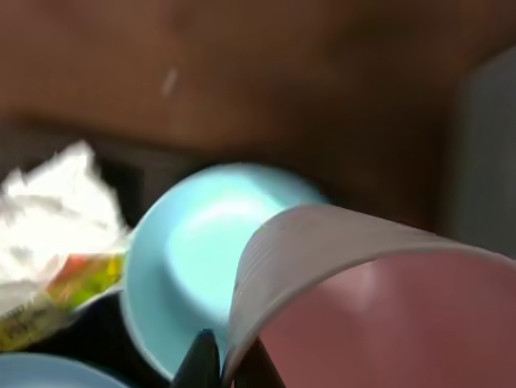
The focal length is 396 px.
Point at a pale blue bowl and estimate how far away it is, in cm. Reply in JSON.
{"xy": [192, 260], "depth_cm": 22.5}
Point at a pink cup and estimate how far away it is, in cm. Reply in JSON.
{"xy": [404, 329], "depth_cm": 12.5}
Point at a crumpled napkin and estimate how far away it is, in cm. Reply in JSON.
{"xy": [29, 237], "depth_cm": 22.5}
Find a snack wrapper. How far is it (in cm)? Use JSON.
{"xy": [17, 321], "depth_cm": 23.8}
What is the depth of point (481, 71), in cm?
27.2
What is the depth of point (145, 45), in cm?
26.9
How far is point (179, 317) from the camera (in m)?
0.220
